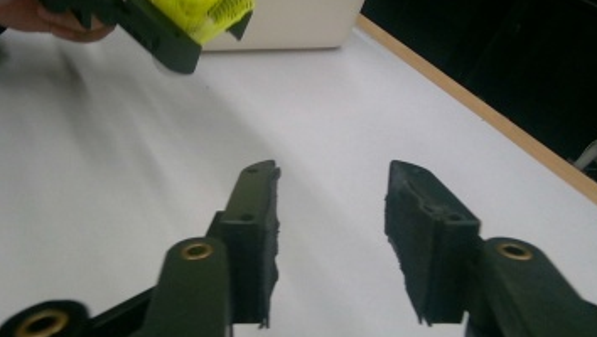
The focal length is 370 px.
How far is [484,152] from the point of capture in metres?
0.38

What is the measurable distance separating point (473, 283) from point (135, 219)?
0.627ft

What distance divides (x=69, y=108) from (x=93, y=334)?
0.25 meters

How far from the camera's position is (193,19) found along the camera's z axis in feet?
0.57

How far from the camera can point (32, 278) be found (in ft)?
0.57

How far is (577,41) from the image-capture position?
132.3 centimetres

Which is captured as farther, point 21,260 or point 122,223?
point 122,223

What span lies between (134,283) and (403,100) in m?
0.34

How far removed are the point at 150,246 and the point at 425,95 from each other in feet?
1.18

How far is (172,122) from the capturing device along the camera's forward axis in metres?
0.28

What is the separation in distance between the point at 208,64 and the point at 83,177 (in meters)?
0.17

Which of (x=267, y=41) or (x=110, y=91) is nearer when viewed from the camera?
(x=110, y=91)

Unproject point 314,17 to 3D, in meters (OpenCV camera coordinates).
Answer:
(0.018, -0.166, 0.402)

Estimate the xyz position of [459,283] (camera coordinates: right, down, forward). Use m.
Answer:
(0.034, 0.024, 0.076)

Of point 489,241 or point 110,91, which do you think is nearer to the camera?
point 489,241

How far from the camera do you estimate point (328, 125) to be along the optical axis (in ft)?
1.10

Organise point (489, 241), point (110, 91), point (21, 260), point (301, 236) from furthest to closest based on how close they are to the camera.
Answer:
point (110, 91) > point (301, 236) > point (21, 260) > point (489, 241)

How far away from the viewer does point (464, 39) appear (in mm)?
1427

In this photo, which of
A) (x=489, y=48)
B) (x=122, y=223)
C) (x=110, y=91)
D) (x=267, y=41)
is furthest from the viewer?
(x=489, y=48)

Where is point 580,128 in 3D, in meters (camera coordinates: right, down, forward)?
(1.118, -0.157, 1.431)

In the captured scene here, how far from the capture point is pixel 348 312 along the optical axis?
0.681 ft

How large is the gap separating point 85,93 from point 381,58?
0.35m

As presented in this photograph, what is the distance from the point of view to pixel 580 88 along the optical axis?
1.38m
